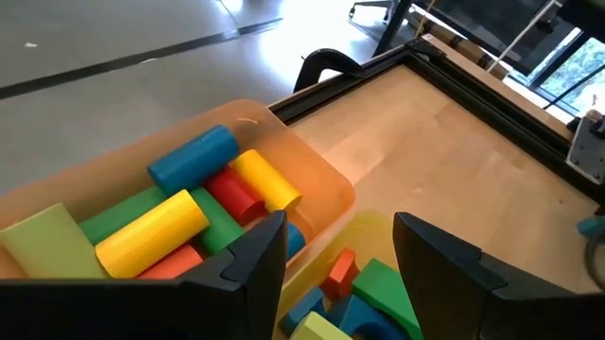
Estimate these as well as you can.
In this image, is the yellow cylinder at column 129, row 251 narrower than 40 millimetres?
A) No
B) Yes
B
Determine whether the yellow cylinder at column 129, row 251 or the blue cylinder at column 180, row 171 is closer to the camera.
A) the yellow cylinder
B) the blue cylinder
A
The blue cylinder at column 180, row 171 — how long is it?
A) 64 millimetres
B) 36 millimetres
A
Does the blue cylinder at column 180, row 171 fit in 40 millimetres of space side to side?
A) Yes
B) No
A
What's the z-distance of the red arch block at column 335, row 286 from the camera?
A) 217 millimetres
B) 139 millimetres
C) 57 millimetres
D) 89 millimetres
A
